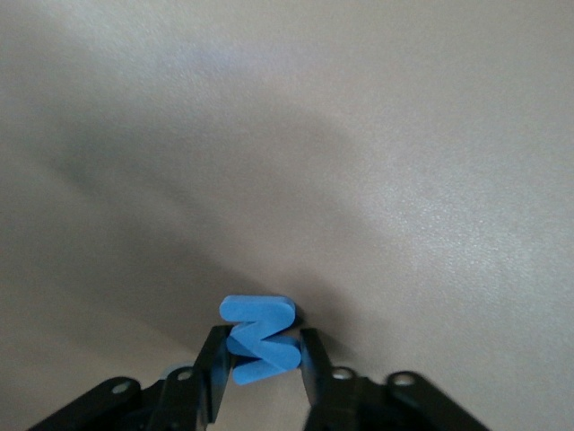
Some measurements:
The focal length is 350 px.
Prompt: How far does the camera sit from the surface at <346, 150>?
Response: 5.6 inches

Prompt: How far back from the lens is the surface at <308, 346>?
Response: 5.5 inches

Prompt: I want to know how far the surface at <170, 76> is from the surface at <117, 130>.
Response: 1.3 inches

Prompt: Give the depth of the surface at <282, 29> relative to the camera.
Response: 5.4 inches

Prompt: Give me the depth of the surface at <170, 76>.
Response: 5.7 inches

